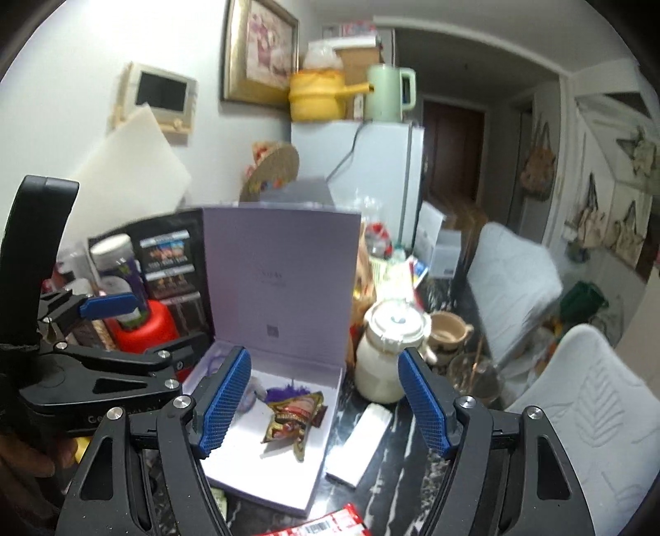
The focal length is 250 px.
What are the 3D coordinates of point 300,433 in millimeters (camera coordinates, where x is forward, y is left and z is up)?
(280, 31, -193)

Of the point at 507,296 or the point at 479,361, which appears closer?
the point at 479,361

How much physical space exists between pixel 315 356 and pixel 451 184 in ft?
12.080

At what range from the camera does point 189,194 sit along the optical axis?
57.9cm

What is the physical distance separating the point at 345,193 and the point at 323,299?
2.330 feet

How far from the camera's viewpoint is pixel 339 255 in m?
0.303

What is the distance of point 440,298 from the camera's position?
640mm

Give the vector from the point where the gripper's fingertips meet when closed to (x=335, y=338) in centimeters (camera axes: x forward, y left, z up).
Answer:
(21.9, -1.4, -4.4)

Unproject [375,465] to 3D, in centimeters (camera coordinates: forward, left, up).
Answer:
(27.5, -7.0, -25.1)

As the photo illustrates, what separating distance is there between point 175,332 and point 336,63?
95.5cm

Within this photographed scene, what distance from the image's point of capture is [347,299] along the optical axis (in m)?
0.322

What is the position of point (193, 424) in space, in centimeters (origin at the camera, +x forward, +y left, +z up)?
(6.4, 4.2, -4.6)

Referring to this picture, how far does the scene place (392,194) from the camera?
2.922 ft

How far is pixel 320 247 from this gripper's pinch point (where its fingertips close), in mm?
192

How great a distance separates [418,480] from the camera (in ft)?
0.808

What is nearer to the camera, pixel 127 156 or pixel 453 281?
pixel 127 156

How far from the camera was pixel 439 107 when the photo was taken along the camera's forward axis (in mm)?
2688

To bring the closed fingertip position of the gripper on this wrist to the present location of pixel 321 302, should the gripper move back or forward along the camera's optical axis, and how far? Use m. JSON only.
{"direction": "forward", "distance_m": 0.203}

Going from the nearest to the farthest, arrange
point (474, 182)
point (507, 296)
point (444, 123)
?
point (507, 296) < point (444, 123) < point (474, 182)

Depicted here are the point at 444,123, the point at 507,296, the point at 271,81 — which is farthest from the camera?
the point at 444,123

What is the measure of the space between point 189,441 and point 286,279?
280 millimetres

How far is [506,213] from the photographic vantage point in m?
2.375

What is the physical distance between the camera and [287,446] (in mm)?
298

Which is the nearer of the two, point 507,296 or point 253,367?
point 253,367

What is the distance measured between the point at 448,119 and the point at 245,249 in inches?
148.24

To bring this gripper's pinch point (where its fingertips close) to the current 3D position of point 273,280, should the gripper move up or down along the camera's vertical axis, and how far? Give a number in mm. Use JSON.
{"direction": "up", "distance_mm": 38}

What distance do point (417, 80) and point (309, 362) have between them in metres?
3.267
